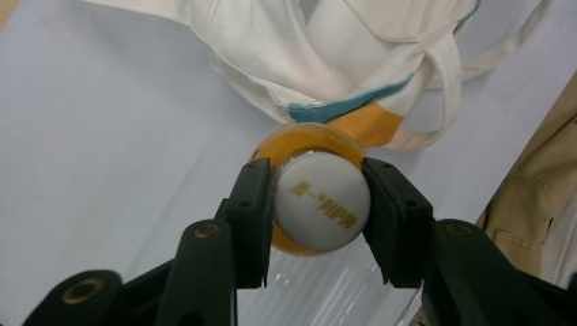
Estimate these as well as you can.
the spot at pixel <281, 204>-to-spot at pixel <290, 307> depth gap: 202 mm
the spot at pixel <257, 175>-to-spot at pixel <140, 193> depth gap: 198 mm
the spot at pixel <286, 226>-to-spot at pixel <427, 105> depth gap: 205 mm
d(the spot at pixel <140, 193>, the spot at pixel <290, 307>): 187 mm
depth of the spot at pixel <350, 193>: 91 mm
